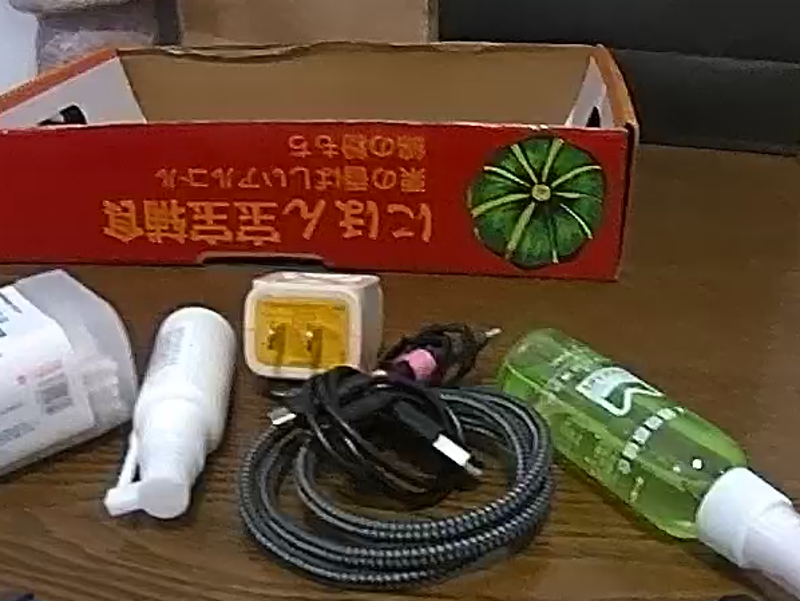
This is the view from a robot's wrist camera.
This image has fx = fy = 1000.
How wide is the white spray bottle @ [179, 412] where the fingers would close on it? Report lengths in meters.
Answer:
approx. 0.028m
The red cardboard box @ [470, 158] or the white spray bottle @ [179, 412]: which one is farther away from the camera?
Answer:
the red cardboard box
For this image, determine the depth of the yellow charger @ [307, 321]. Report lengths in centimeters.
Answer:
approx. 32.7cm
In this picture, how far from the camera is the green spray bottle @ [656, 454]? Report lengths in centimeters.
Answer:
approx. 26.1cm
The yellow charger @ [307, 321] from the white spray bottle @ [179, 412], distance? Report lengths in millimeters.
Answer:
approx. 58mm
